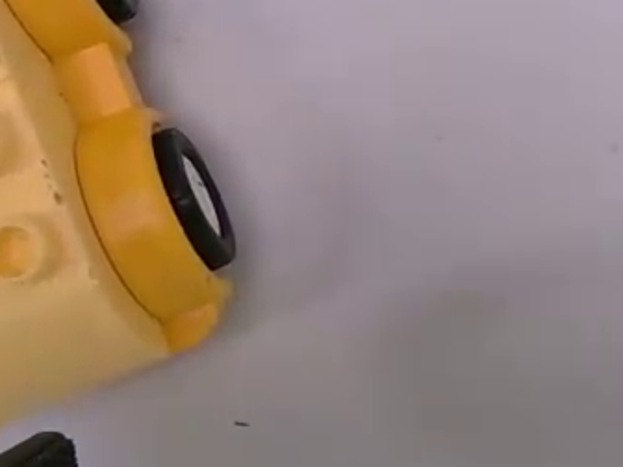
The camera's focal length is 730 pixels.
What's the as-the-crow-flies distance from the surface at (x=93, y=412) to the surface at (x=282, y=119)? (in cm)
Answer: 6.8 centimeters
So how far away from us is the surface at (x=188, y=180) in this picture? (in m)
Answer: 0.124 meters
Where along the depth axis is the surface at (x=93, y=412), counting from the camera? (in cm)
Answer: 15.1 centimeters
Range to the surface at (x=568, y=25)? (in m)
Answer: 0.141 meters
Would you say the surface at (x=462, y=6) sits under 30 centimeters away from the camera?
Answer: yes
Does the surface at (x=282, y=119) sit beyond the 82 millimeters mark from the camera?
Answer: yes
